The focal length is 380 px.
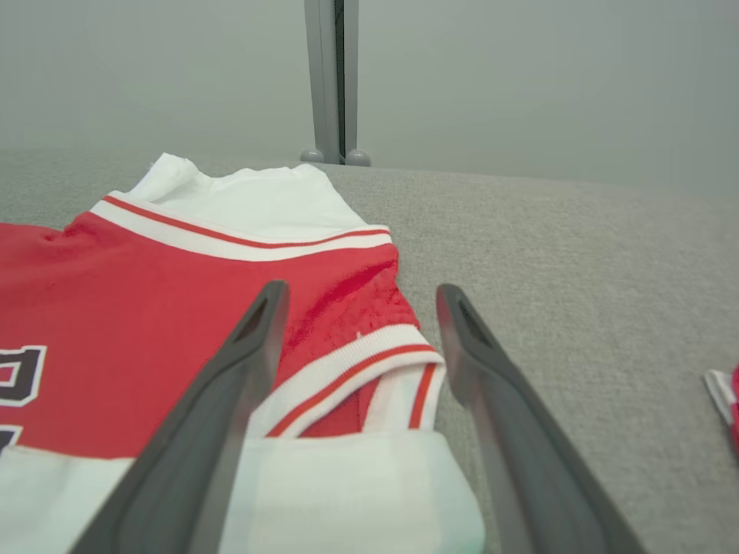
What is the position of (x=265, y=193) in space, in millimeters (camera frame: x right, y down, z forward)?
(-65, -53, 236)

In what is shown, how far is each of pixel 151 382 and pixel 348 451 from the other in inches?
2.95

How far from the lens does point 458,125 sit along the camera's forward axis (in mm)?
528

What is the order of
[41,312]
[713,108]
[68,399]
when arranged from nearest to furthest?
1. [68,399]
2. [41,312]
3. [713,108]

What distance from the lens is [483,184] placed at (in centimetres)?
27.2

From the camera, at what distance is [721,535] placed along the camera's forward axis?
0.104 m

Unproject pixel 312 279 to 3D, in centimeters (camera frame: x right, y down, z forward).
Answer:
(-2.4, 0.1, 16.1)

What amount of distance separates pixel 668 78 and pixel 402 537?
59.9 centimetres

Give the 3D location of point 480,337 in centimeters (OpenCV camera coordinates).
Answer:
(2.5, 1.4, 8.6)

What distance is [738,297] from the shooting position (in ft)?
0.596

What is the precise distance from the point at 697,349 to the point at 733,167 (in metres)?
0.540

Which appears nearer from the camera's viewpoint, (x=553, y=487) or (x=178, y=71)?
(x=553, y=487)

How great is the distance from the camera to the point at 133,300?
0.513 ft

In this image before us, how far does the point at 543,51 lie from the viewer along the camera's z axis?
45.6 cm

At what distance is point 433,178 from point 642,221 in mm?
138

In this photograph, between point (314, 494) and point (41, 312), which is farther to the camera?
point (41, 312)

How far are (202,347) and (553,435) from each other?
124 millimetres

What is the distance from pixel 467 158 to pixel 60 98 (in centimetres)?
63.3

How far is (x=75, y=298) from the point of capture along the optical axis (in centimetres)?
15.5

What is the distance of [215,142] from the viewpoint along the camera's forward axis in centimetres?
57.8

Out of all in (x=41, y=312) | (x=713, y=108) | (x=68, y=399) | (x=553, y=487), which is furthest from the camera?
(x=713, y=108)

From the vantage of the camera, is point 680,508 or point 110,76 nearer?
point 680,508

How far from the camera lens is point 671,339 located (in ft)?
0.518
